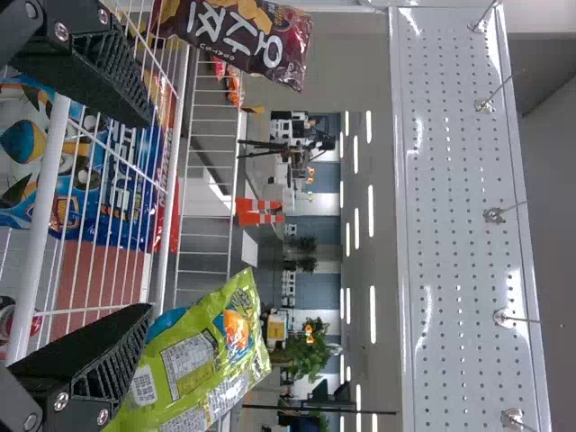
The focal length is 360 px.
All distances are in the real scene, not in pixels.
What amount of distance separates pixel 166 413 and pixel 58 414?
324mm

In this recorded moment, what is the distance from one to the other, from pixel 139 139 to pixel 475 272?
0.508 metres

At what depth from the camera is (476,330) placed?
0.469 meters

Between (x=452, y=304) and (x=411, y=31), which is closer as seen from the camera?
(x=452, y=304)

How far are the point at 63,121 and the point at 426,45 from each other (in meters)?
0.525

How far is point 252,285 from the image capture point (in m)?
0.477

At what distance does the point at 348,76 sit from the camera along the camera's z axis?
83.01 inches

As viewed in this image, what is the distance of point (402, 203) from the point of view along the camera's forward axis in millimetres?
503

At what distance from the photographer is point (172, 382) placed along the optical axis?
37.4cm

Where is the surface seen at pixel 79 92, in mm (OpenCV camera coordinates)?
(-79, -45, 131)

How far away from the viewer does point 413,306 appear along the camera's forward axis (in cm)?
47.8

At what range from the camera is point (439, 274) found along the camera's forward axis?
0.485m

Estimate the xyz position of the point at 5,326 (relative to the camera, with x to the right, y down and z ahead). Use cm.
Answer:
(-35.5, 14.0, 43.6)

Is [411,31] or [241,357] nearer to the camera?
[241,357]

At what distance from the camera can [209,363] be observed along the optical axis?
15.82 inches

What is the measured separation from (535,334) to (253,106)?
2254 mm

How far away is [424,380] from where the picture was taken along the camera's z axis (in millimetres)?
458

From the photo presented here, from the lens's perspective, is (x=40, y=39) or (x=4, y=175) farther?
(x=4, y=175)

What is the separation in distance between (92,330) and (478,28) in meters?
0.672

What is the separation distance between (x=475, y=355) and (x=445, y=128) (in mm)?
321

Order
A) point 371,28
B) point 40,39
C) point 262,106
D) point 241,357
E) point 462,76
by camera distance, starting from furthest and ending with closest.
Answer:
point 262,106 > point 371,28 > point 462,76 > point 241,357 > point 40,39

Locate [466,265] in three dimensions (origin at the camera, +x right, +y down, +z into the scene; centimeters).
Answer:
(24.0, 7.1, 48.6)

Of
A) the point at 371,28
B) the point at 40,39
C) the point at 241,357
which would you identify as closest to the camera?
the point at 40,39
